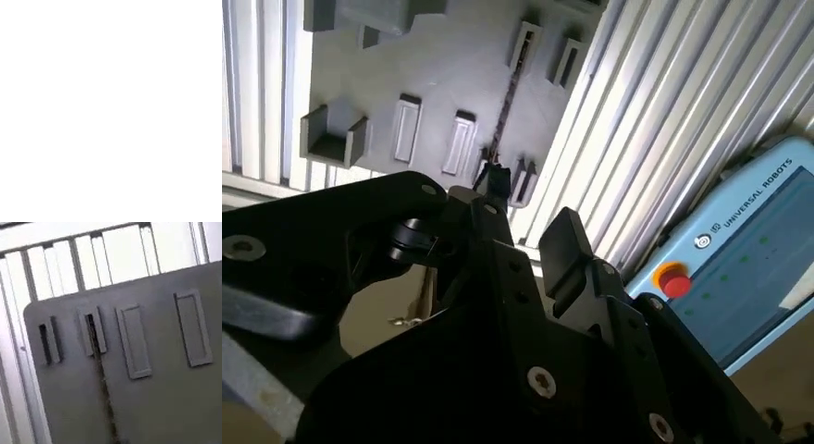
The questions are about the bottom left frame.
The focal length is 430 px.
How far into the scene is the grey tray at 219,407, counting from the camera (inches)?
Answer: 13.6
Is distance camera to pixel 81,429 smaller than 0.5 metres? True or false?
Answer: true
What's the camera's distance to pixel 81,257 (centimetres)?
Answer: 34.7
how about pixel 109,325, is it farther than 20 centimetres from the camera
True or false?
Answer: true
